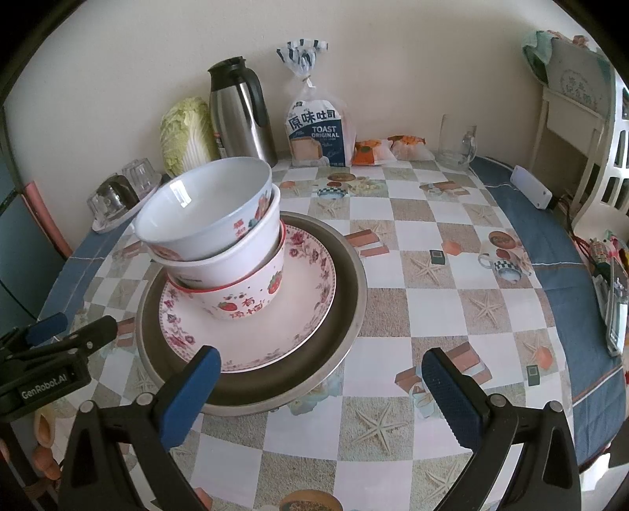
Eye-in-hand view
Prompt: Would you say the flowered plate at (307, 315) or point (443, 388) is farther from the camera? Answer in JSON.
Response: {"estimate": "flowered plate at (307, 315)"}

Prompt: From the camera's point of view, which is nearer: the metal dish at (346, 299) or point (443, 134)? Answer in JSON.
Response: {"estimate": "metal dish at (346, 299)"}

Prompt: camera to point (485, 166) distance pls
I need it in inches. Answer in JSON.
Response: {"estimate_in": 17.5}

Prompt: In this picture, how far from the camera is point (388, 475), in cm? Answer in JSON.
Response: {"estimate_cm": 14.5}

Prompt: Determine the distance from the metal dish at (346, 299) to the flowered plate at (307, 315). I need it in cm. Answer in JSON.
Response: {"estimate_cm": 4.0}

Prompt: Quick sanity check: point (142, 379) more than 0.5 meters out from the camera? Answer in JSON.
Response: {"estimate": false}

